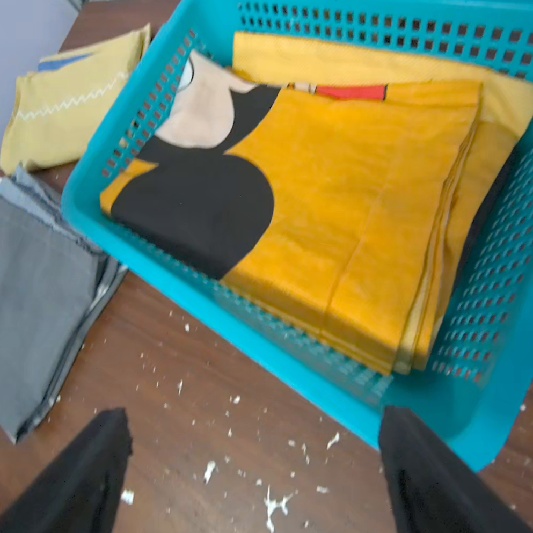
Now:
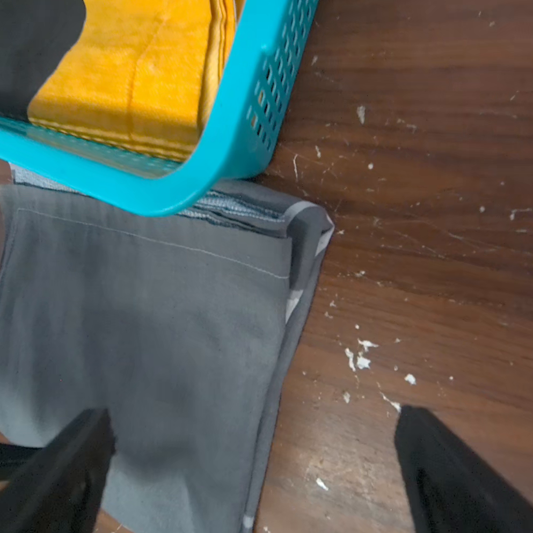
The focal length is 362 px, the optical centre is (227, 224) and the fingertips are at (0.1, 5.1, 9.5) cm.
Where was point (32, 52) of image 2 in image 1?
[227, 221]
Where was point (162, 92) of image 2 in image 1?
[366, 312]
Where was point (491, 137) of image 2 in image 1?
out of view
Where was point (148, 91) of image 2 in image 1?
[350, 305]
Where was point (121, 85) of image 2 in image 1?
[323, 290]
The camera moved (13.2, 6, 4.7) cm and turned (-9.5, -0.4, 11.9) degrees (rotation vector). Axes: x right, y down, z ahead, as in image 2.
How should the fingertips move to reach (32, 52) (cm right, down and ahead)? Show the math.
Match in image 1: (227, 221)
Lens distortion: small
With the camera's turn undone = (227, 221) rotated by (9.5, 0.4, -11.9) degrees = (223, 161)
Disparity in x = 223 − 32 = 191 px
Pixels from centre = 223 − 227 = -4 px
Depth = (focal length × move right − pixels from centre × move ahead) ÷ disparity = (362 × 13.2 − (-4) × 4.7) ÷ 191 = (4778.4 − (-18.8)) ÷ 191 = 4797.2 ÷ 191 = 25.1 cm
Right of the camera ≈ -13.6 cm
Down from the camera ≈ -11.2 cm
From the fingertips = (right, down, depth) − fingertips = (-13.6, -11.2, 25.1) − (0.1, 5.1, 9.5) = (-13.7, -16.3, 15.6) cm
Between the fingers? no
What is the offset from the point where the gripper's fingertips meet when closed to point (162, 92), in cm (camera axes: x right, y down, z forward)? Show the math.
Match in image 1: (366, 312)
Lens distortion: small
With the camera's turn undone = (366, 312) rotated by (9.5, 0.4, -11.9) degrees = (375, 221)
Disparity in x = 375 − 162 = 213 px
Pixels from centre = 375 − 227 = 148 px
Depth = (focal length × move right − pixels from centre × move ahead) ÷ disparity = (362 × 13.2 − 148 × 4.7) ÷ 213 = (4778.4 − 695.6) ÷ 213 = 4082.8 ÷ 213 = 19.2 cm
Right of the camera ≈ -3.4 cm
Down from the camera ≈ -6.5 cm
From the fingertips = (right, down, depth) − fingertips = (-3.4, -6.5, 19.2) − (0.1, 5.1, 9.5) = (-3.5, -11.6, 9.7) cm
Between the fingers? no
